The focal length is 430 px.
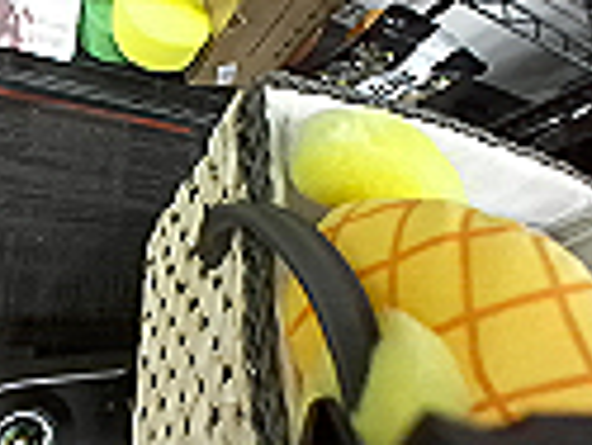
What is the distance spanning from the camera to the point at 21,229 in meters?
0.689

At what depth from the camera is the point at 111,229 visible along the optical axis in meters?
0.765

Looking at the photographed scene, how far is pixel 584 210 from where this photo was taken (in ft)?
1.281

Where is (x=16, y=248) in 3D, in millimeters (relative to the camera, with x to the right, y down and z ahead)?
(-458, 43, 679)

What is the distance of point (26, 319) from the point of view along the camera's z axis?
662 millimetres

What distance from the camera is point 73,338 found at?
2.274 feet

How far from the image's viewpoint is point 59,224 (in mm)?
721

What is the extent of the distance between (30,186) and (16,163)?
45mm

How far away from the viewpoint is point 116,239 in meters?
0.767

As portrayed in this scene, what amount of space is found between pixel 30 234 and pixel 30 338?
171mm

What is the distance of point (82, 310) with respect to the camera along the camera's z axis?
2.330 feet

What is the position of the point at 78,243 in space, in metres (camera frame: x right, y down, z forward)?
(-0.382, 0.037, 0.730)

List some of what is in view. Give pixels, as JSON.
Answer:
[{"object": "basket", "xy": [206, 343]}]
